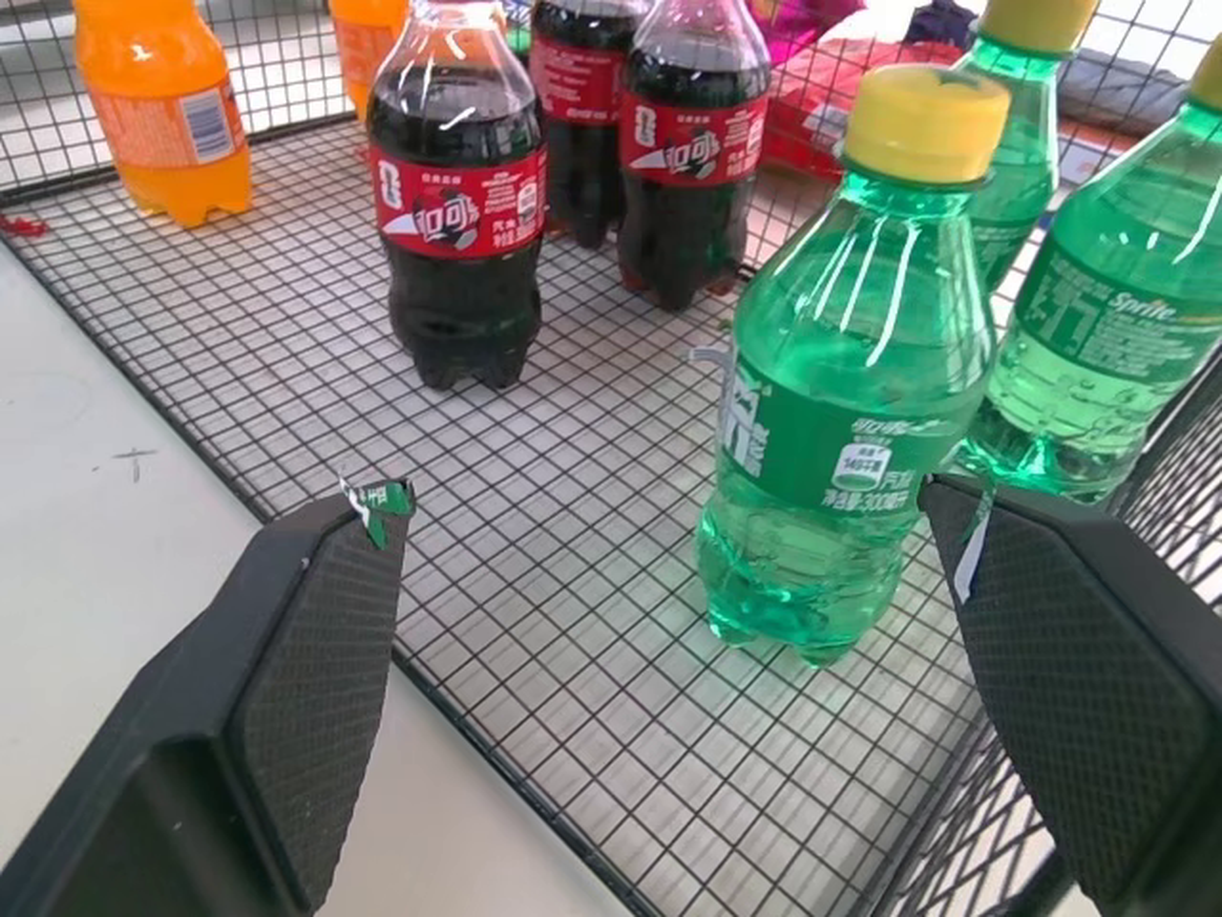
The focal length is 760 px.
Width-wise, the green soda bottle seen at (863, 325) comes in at 5.8 centimeters.
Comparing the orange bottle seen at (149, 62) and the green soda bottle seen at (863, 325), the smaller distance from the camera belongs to the green soda bottle.
